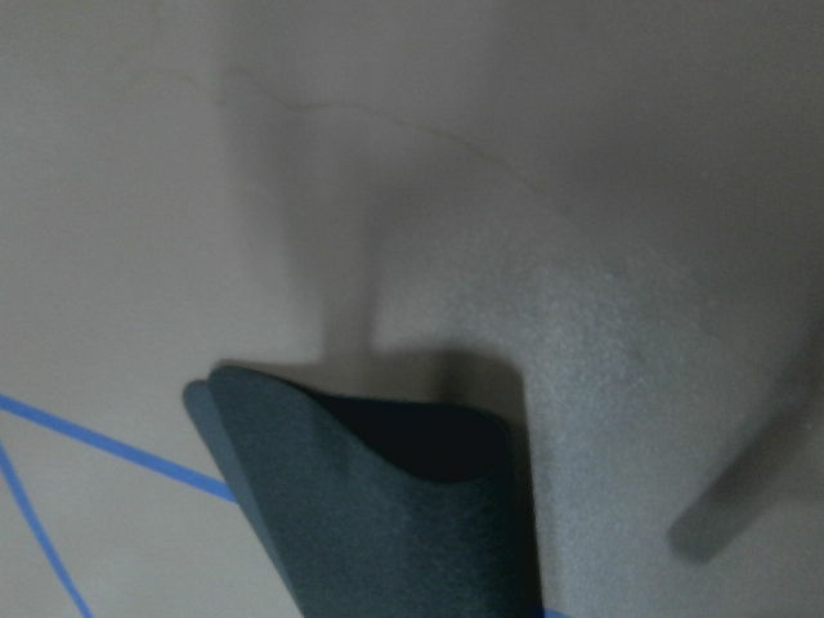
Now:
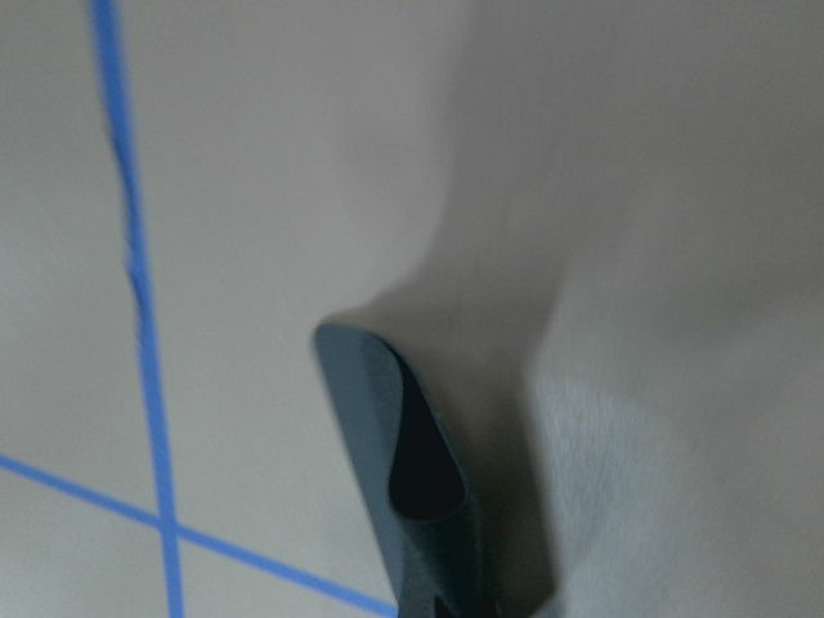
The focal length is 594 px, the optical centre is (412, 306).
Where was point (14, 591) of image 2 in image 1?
out of view
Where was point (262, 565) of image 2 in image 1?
[81, 436]
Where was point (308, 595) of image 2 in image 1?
[140, 473]
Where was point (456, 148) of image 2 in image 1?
out of view
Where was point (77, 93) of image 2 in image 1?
out of view
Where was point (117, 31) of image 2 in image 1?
out of view
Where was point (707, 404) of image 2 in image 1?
[585, 133]
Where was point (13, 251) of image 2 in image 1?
out of view
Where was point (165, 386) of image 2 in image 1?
out of view
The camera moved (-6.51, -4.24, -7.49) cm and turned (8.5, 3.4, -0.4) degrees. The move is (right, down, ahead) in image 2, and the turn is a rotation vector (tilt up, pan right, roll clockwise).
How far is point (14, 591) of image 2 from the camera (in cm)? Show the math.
In image 1: out of view, so can't triangulate
Depth by eye ≈ 37.4 cm
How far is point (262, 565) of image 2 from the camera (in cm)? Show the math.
In image 1: (81, 436)
Lens distortion: small
With the camera's turn undone = (81, 436) rotated by (-8.5, -3.4, 0.4) degrees = (15, 536)
Parallax in x = 15 - 262 = -247 px
Pixels from centre = 15 - 412 = -397 px
Depth = (focal length · move right - pixels from centre · move ahead) / parallax = (594 · (-6.51) - (-397) · (-7.49)) / (-247) = (-3866.94 - 2973.53) / (-247) = -6840.47 / (-247) = 27.7 cm
